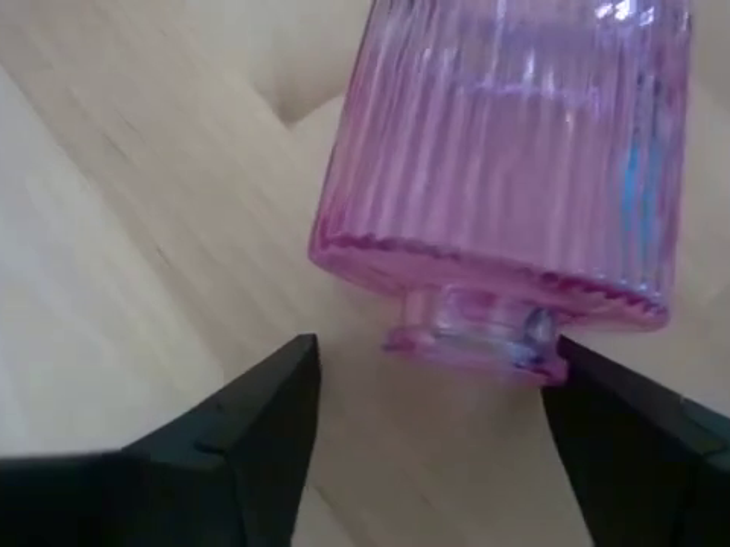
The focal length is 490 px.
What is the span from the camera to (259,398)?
7.3 centimetres

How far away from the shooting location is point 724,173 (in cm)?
12.3

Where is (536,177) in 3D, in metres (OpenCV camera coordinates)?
(0.027, -0.015, 0.075)

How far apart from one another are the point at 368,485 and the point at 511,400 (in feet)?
0.123

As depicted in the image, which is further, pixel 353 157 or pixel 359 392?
pixel 359 392

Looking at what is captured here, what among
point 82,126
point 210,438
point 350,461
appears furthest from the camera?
point 82,126

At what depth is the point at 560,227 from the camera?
0.073 metres

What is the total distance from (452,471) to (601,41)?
3.57 inches

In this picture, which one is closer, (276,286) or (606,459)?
(606,459)

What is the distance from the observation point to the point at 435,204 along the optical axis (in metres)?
0.074

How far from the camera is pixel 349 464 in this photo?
0.365ft

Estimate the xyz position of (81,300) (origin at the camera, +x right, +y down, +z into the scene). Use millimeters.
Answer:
(-68, 6, 123)

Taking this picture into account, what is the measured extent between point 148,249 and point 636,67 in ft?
0.368

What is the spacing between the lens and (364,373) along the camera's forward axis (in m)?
0.115

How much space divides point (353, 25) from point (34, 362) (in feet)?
0.386

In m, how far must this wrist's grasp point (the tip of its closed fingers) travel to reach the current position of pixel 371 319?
0.019

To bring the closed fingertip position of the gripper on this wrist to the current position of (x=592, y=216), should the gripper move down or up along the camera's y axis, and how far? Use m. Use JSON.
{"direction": "up", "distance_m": 0.027}

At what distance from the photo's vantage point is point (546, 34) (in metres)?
0.081

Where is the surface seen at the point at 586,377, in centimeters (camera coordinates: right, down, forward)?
(3.7, 1.7, 8.0)

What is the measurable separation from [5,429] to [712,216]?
0.177 meters

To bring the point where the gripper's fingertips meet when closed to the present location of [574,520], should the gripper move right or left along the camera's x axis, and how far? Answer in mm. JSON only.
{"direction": "right", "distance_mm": 29}

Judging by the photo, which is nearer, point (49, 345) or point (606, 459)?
point (606, 459)

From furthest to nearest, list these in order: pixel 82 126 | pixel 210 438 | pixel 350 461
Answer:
pixel 82 126, pixel 350 461, pixel 210 438

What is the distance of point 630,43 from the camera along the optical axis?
8.0 cm

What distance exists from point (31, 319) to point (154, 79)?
6.9 centimetres

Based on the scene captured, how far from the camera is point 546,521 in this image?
10.7cm

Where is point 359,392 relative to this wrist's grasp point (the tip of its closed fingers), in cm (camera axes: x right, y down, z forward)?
(-1.8, 0.9, 0.6)
